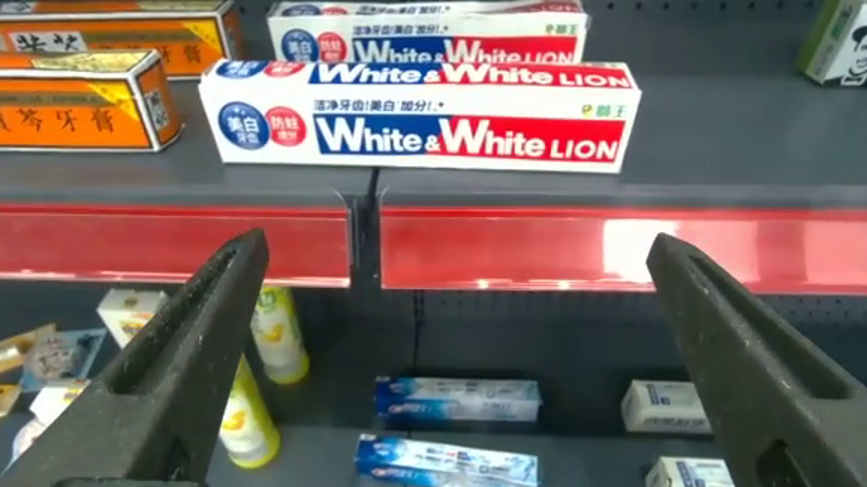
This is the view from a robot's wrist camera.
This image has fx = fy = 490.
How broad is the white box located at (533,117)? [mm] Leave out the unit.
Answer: 48
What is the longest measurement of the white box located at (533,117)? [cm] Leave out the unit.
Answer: 20.8
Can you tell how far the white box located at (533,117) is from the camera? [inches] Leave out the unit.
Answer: 9.1
